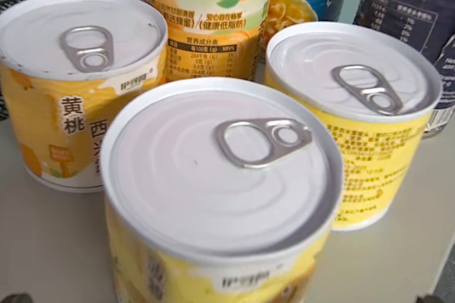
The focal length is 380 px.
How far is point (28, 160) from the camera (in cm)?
17.7
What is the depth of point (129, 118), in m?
0.126
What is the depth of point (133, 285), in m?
0.112
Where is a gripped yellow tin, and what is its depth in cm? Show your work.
Position in the image: (362, 79)
Edge pixels: (326, 22), (401, 183)
Size in pixels = √((401 - 326)² + (183 - 22)²) = 178 px
Actual size ≈ 8.0 cm
Distance from the camera = focal length × actual size / size in pixels = 380 × 8.0 / 178 = 17.1 cm
